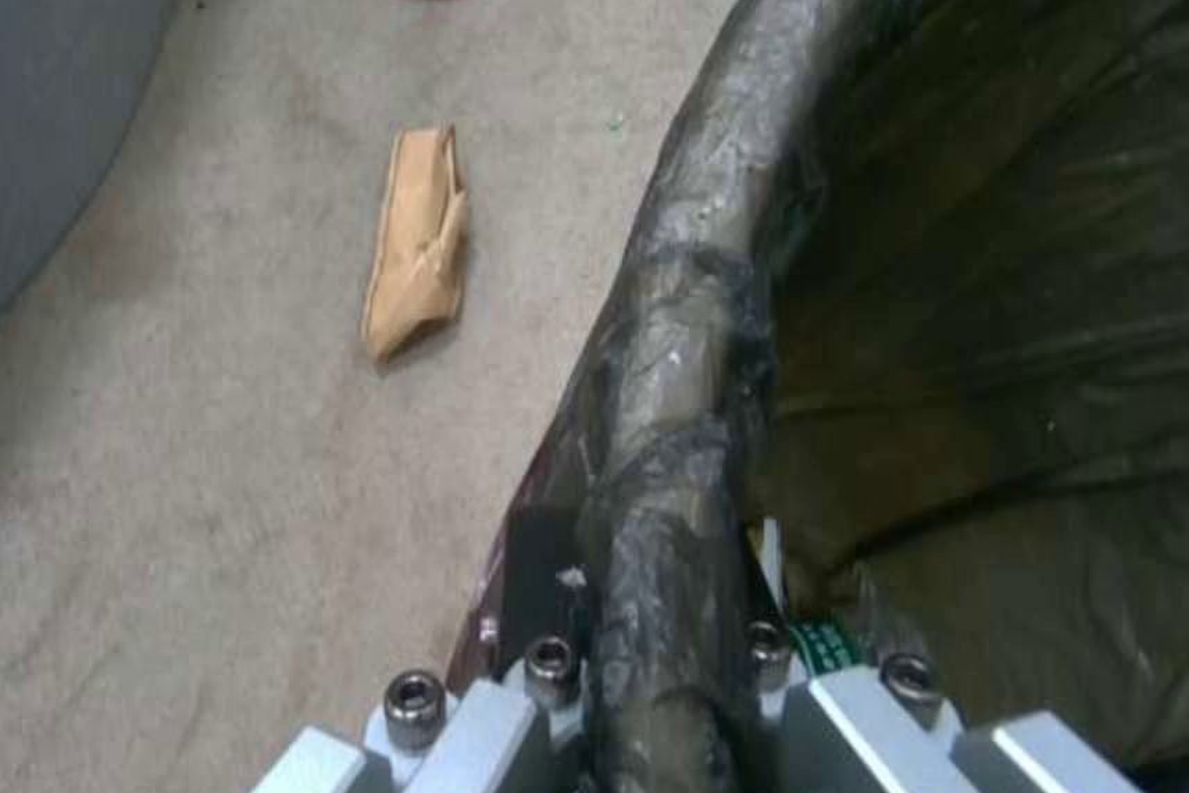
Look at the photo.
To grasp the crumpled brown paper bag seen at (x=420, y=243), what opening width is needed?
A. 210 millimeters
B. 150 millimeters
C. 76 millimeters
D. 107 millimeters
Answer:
C. 76 millimeters
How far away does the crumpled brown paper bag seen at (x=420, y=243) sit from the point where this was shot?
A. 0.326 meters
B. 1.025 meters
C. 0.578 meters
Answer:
C. 0.578 meters
